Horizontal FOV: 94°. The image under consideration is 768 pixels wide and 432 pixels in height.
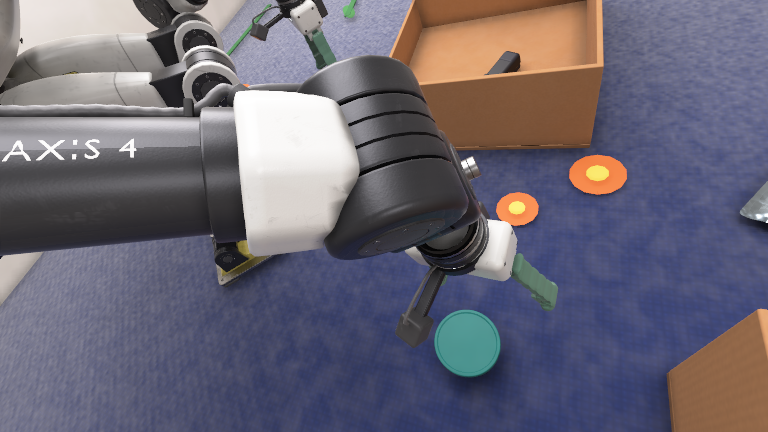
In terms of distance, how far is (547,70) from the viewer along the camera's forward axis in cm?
69.8

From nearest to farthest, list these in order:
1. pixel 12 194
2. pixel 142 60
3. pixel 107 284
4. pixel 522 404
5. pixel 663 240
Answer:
pixel 12 194, pixel 522 404, pixel 663 240, pixel 142 60, pixel 107 284

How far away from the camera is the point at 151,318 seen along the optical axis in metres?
0.995

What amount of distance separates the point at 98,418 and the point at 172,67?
2.808 ft

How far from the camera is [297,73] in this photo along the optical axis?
1478 millimetres

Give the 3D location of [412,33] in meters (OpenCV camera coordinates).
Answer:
(0.098, -0.627, 1.232)

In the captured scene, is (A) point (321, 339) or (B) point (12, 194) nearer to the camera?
(B) point (12, 194)

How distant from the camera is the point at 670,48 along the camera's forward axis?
0.907m

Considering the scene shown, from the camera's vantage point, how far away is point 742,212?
0.629 meters

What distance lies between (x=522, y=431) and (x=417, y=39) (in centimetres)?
120.5

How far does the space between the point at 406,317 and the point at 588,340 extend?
1.563ft

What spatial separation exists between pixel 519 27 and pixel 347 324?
3.401 ft

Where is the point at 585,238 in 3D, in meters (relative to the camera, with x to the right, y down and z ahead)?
(0.403, 0.045, 0.718)

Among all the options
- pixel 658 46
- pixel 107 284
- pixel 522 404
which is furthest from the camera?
pixel 107 284

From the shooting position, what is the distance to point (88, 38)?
27.24 inches

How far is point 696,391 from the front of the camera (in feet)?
1.466

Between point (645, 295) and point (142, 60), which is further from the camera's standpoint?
point (142, 60)

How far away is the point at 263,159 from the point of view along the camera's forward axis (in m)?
0.138

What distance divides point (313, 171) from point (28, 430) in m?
1.311

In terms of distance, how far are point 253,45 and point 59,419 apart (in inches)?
64.08

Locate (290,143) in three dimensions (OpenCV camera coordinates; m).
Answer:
(-0.037, -0.029, 0.143)

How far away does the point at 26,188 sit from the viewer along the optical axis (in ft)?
0.405
